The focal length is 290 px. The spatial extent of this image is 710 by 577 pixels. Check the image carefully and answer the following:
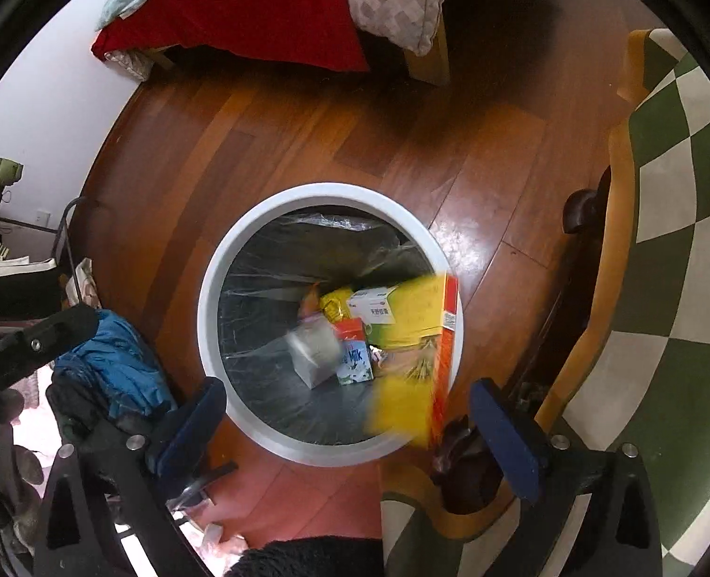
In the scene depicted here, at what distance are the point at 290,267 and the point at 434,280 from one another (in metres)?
0.189

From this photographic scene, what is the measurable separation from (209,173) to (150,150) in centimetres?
46.3

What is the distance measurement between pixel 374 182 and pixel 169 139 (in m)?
0.804

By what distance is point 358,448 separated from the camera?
0.222 meters

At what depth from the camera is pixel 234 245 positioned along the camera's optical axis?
0.269 metres

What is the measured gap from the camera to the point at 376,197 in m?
0.227

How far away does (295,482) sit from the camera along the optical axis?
0.511m

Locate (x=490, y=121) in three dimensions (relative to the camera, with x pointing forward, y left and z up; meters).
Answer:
(0.470, -0.273, 0.336)

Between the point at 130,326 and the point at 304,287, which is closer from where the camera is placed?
the point at 304,287

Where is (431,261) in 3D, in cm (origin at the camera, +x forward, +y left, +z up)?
(21.3, -5.7, 2.0)

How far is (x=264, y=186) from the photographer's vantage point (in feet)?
1.999

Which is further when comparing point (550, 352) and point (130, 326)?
point (130, 326)

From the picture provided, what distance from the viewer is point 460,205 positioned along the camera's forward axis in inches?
18.81

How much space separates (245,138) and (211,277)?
0.561 m

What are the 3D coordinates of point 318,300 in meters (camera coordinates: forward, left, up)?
(0.404, 0.051, -0.016)

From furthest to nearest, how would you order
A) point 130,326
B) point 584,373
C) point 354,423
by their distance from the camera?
point 130,326, point 354,423, point 584,373

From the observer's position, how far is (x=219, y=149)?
67.6 cm

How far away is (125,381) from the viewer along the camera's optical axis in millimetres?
495

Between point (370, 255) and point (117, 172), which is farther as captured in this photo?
point (117, 172)

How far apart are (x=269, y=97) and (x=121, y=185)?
0.772 meters

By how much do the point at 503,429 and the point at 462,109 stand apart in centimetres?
60.9

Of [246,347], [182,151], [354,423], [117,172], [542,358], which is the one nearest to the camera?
[354,423]

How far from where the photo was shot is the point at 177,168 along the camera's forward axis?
73.2 centimetres
